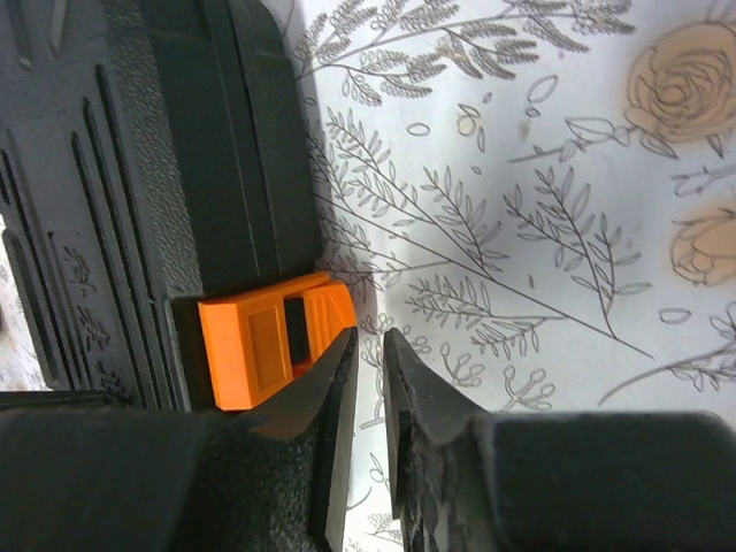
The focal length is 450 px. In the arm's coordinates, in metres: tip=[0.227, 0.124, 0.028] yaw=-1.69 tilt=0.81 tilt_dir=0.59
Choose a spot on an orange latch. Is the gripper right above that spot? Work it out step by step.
Orange latch: pixel (244, 327)
Going straight down, the gripper lands at: (405, 316)
Gap right in the picture ~ -0.024 m
Gap up in the picture ~ 0.008 m (measured parallel to the ground, though from here the point appears below the landing spot)
Picture right, in the arm's axes = (cos(yaw), sin(yaw)) = (cos(-1.69), sin(-1.69)) = (-0.119, -0.993)
Picture up, in the arm's axes = (-sin(yaw), cos(yaw)) = (0.993, -0.119)
Move = gap right * picture right + gap up * picture up = -0.024 * (-0.119, -0.993) + 0.008 * (0.993, -0.119) = (0.011, 0.023) m
Target = tip + move = (0.227, 0.124) + (0.011, 0.023) = (0.238, 0.147) m
Length of the move = sqrt(0.011**2 + 0.023**2) = 0.025 m
Lined up (within 0.02 m)? 0.025 >= 0.02, so no
